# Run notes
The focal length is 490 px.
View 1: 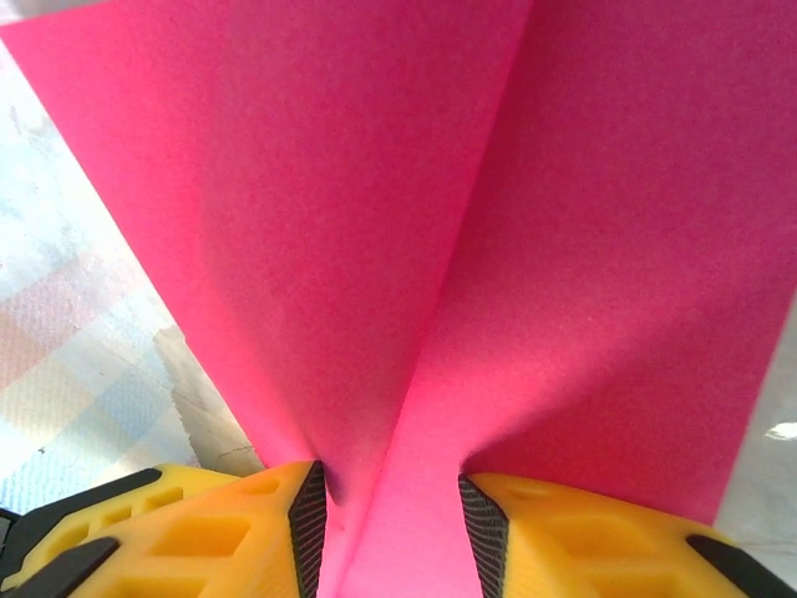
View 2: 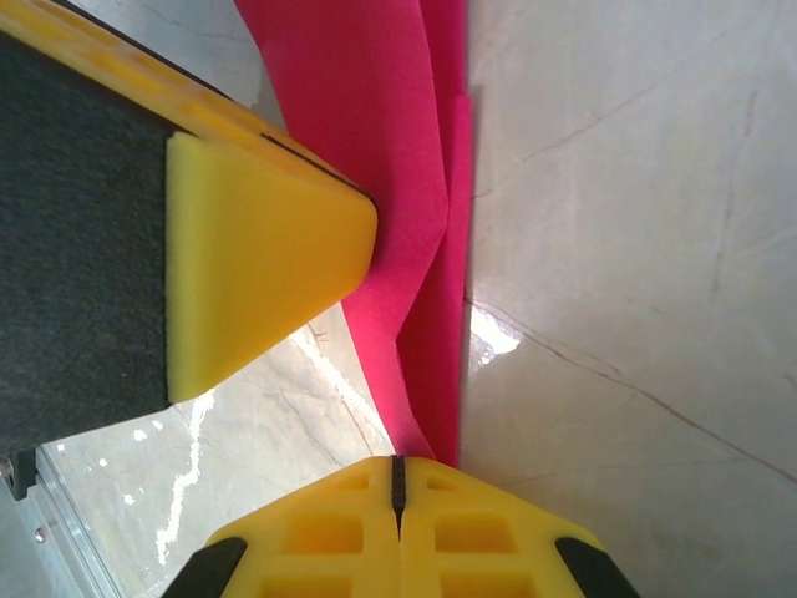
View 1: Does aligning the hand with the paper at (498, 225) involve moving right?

Yes

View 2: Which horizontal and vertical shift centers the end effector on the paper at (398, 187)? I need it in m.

0.000 meters left, then 0.053 meters up

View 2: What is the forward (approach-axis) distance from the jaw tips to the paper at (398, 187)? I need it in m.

Around 0.013 meters

